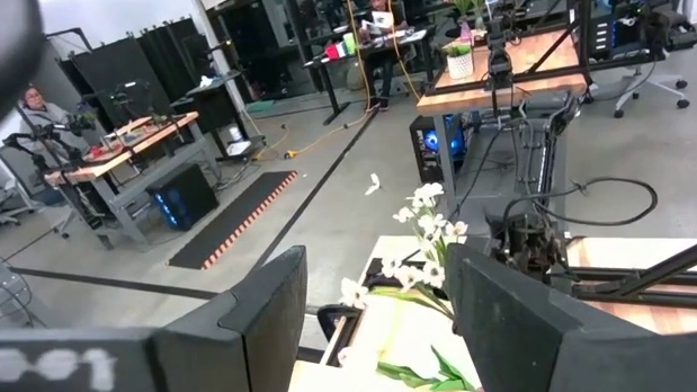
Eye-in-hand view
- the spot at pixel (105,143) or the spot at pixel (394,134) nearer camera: the spot at pixel (105,143)
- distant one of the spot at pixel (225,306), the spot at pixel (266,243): the spot at pixel (266,243)
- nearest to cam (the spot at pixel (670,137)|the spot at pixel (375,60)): the spot at pixel (670,137)
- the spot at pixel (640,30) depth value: 159 cm
